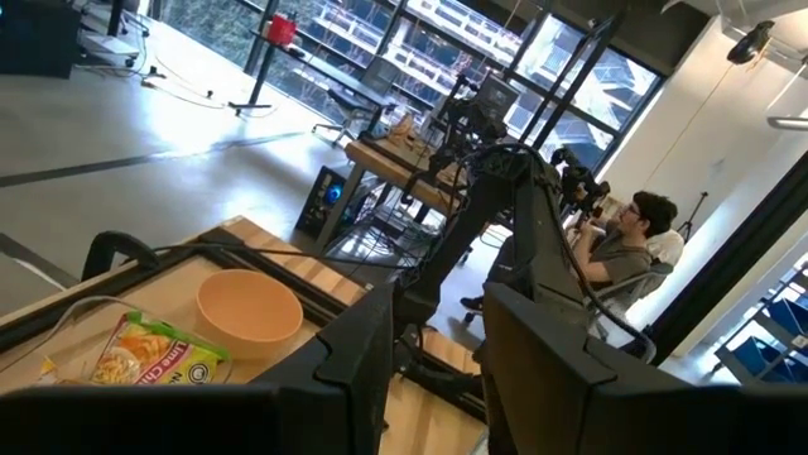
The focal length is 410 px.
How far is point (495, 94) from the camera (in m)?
2.981
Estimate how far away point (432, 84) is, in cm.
415.4
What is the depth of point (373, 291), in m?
0.099
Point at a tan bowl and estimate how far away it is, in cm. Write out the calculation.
Position in the image: (248, 307)
Opposite edges: (204, 280), (283, 340)
Span in pixels = √((283 - 204)² + (340 - 280)²) = 99 px
Actual span ≈ 13.9 cm
Distance from the camera = focal length · actual span / span in pixels = 410 · 13.9 / 99 = 57.6 cm
